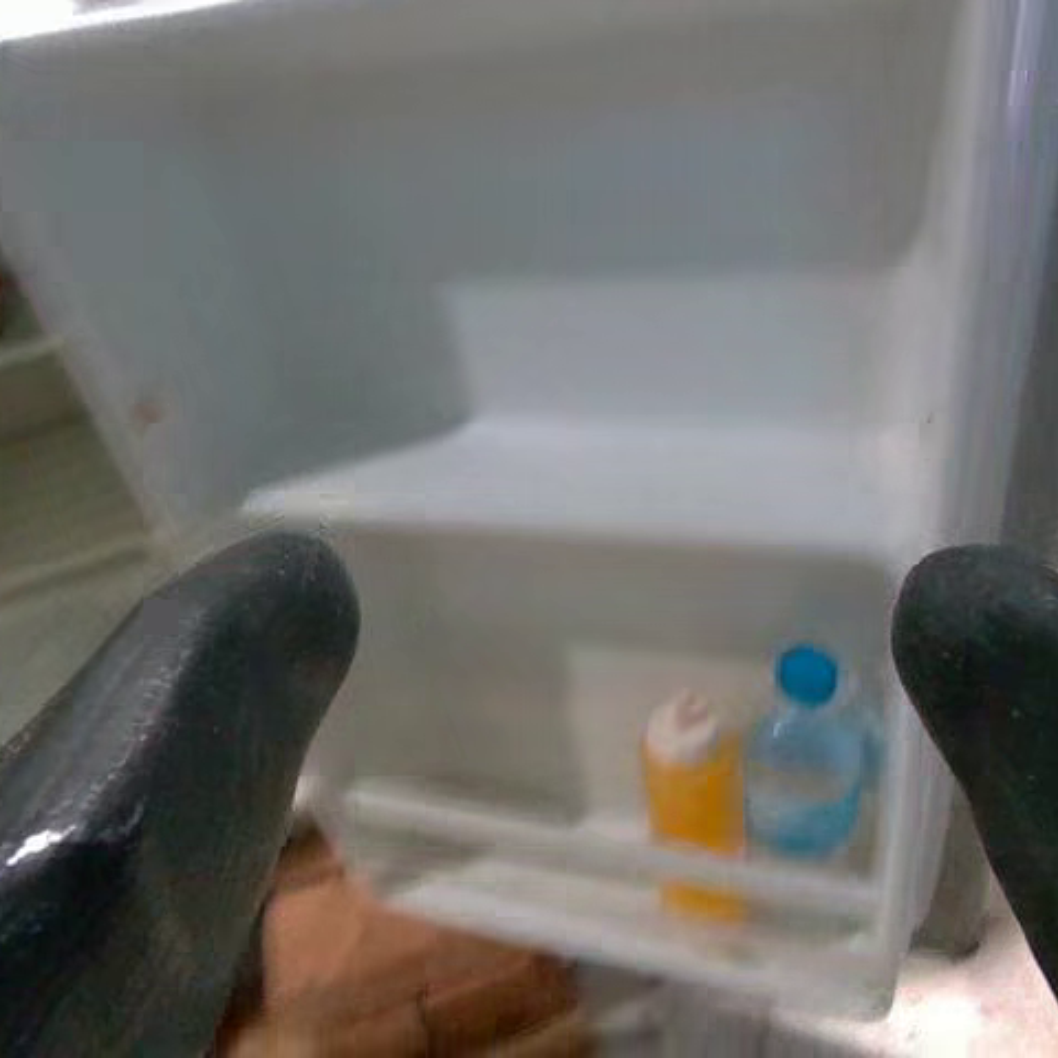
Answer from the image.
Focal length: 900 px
Answer: to be horizontally centred in the photo, the orange bottle moves left.
The move from the orange bottle at (691, 754) to the blue cap at (803, 673) in camera left/right, up/down and forward/back is 0.043 m to the right, 0.053 m up and 0.061 m back.
